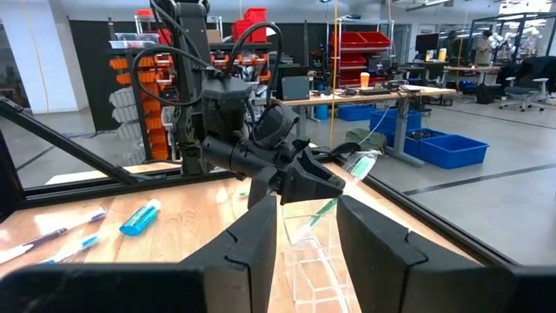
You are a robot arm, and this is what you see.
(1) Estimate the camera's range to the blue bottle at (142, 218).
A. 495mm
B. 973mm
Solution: A
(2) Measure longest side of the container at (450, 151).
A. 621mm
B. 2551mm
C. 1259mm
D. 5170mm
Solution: A
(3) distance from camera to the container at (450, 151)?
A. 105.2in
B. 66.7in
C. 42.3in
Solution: A
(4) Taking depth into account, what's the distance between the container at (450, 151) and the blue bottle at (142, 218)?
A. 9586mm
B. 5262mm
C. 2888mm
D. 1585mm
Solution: C
